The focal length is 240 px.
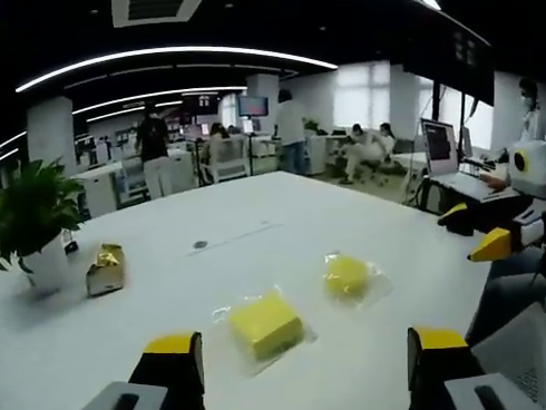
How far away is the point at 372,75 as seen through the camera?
4.503m

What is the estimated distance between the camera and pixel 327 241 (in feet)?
1.948

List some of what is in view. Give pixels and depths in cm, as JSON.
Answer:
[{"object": "white table", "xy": [312, 235], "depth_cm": 63.0}, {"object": "square yellow block", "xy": [266, 326], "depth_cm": 29.6}, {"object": "rounder block", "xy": [347, 276], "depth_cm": 39.4}]

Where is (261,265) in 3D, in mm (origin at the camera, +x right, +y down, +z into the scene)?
(-27, 133, 510)

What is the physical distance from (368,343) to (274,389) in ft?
0.507

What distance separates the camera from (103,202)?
2521mm

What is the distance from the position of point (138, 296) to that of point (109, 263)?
0.354 feet

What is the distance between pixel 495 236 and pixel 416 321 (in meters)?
0.234

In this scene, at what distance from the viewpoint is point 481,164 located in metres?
1.149

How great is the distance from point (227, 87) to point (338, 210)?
21.575ft

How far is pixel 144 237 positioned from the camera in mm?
674

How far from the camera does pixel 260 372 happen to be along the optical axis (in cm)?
26.1

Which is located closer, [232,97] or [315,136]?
[315,136]

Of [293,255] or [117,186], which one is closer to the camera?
[293,255]

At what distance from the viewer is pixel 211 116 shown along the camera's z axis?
3535 mm

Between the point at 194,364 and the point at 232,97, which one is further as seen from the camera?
the point at 232,97

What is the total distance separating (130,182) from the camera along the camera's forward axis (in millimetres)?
2736

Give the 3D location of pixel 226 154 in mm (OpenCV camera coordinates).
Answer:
(-609, -659, 2992)
